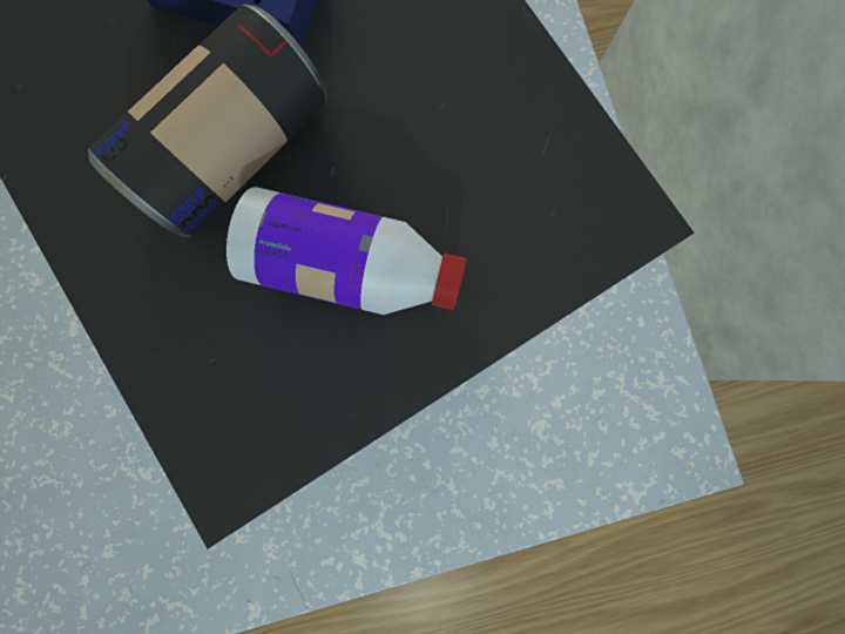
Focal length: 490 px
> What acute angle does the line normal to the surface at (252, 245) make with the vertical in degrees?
24
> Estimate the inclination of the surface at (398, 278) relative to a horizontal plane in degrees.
37
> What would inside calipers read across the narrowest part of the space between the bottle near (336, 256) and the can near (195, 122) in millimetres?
12
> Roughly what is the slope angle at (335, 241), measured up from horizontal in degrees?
3
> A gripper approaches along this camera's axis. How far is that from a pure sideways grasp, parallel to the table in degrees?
83
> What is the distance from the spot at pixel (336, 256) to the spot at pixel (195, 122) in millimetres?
100
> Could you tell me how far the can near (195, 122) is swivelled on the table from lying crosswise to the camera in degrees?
47
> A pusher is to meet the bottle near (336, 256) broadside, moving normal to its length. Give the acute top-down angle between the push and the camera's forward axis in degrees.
14
